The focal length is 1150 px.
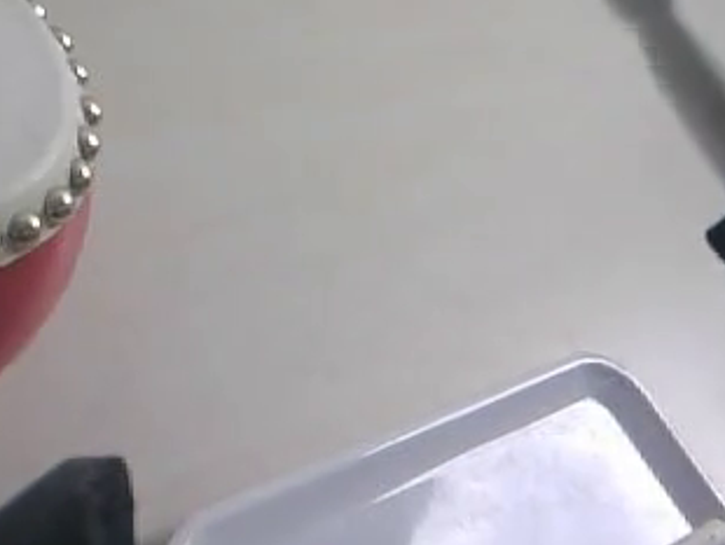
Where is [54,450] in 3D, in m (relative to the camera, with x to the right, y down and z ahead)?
(-0.092, 0.053, 0.357)

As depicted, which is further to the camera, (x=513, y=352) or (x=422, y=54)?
(x=422, y=54)

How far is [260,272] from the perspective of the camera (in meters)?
0.443

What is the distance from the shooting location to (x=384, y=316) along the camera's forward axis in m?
0.464

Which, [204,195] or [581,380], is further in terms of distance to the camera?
[581,380]

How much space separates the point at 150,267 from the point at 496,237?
7.15 inches

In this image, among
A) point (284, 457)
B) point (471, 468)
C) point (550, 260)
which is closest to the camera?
point (284, 457)

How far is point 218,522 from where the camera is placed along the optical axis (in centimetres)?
36.1

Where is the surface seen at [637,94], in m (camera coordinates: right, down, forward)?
(0.169, -0.109, 0.695)

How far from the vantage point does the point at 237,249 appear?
1.457 feet

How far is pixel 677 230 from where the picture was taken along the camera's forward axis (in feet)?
2.044

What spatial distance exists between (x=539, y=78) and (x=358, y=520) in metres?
0.331

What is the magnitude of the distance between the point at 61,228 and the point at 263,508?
126mm

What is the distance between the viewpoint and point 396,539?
0.400 meters

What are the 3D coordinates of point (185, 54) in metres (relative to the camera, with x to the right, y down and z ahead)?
(-0.075, -0.093, 0.497)

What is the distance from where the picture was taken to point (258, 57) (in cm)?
52.3

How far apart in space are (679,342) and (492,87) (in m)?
0.168

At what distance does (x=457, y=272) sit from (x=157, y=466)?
180 millimetres

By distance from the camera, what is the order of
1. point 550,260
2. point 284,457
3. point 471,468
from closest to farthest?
point 284,457 → point 471,468 → point 550,260

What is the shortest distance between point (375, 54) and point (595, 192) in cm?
13.8

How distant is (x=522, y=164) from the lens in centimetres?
58.3

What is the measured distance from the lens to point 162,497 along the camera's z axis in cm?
36.5

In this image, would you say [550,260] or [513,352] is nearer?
[513,352]
